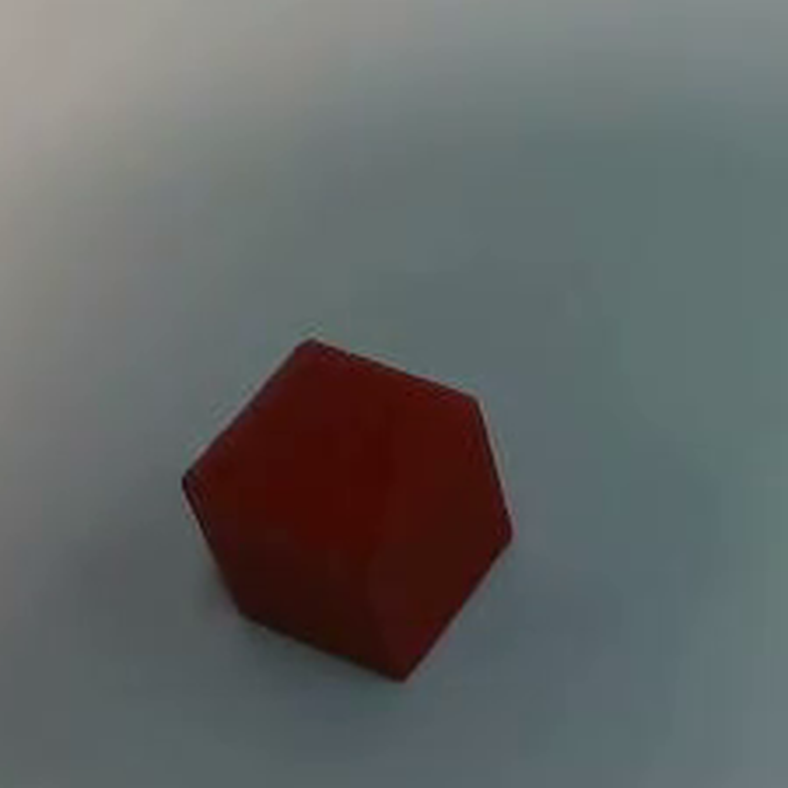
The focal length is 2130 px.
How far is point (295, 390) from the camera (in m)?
0.492
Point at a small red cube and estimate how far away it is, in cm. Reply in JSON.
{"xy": [348, 502], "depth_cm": 46.9}
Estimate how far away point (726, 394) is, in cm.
54.5
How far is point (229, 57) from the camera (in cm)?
65.6
